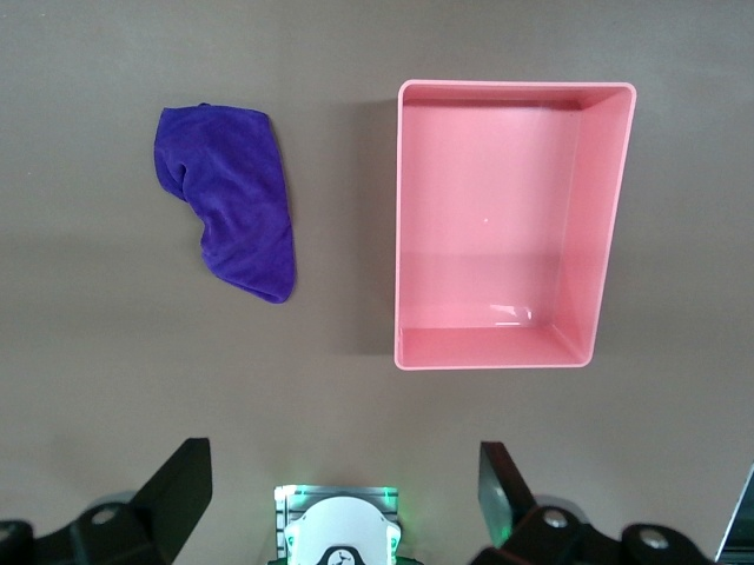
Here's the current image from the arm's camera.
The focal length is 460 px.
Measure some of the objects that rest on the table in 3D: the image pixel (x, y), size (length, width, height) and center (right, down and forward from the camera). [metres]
1. purple cloth: [224, 161], [0.244, 0.150, 0.040], [-0.186, -0.088, 0.559] m
2. pink plastic bin: [508, 192], [0.322, 0.235, 0.094], [0.143, -0.064, 0.547] m

